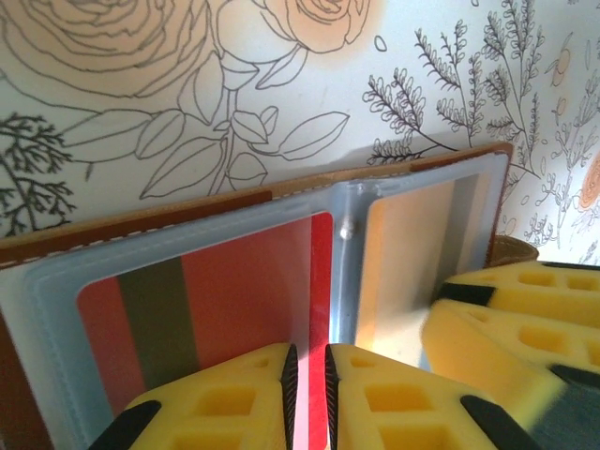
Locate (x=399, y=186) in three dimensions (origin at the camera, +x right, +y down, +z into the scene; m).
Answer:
(0.025, -0.010, 0.094)

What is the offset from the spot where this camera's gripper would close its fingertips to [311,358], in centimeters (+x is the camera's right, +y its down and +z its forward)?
(0.0, 0.1, 0.4)

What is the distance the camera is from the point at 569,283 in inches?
4.40

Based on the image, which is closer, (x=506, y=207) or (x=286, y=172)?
(x=286, y=172)

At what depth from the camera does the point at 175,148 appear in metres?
0.067

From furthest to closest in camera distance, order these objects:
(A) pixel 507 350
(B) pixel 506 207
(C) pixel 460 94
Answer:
(B) pixel 506 207 → (C) pixel 460 94 → (A) pixel 507 350

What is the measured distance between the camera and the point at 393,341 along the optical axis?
116 mm

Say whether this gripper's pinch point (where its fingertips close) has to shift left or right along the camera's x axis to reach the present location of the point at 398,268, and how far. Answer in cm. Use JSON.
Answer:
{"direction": "right", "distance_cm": 2.5}

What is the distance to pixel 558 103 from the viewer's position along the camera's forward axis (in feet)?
0.498

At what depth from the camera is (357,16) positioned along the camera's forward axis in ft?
0.263

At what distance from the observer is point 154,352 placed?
69 millimetres

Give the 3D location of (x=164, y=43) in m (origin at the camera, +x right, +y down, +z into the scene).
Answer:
(-0.023, -0.030, 0.060)

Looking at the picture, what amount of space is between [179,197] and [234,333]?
0.103 ft

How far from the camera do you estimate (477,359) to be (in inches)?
3.57

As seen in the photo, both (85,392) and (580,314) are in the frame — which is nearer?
(85,392)

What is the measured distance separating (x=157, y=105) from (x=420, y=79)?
7.0cm

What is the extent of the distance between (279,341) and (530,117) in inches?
5.10

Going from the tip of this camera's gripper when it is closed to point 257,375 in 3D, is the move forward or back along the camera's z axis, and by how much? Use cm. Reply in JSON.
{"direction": "back", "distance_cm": 2.2}

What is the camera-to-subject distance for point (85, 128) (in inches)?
2.27

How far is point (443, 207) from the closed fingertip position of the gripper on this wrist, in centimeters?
5.8

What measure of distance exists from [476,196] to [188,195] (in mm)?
90

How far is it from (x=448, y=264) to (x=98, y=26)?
4.40 inches

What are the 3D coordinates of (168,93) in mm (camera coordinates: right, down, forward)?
(-23, -23, 63)

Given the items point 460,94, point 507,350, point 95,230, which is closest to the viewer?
point 95,230

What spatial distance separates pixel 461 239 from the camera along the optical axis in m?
0.120

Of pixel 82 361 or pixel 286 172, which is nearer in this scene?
pixel 82 361

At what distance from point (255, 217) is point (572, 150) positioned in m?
0.179
